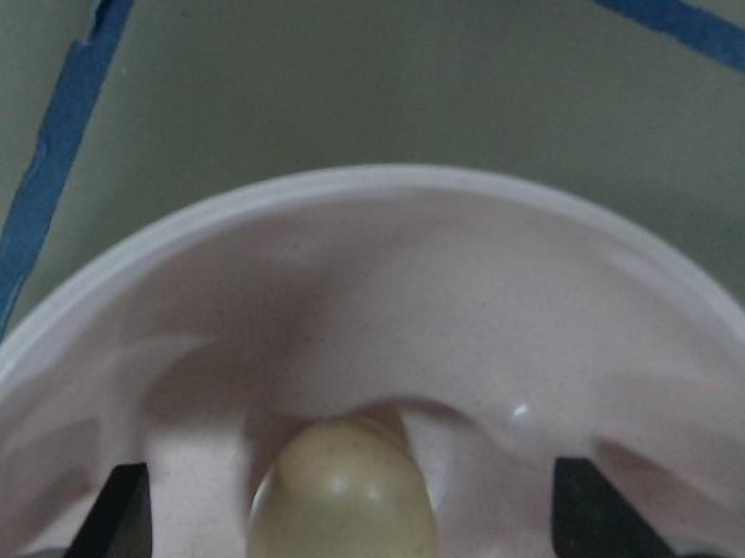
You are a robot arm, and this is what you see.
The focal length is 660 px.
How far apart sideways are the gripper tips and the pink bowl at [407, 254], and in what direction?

0.015 metres right

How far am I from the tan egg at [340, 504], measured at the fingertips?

0.020 metres

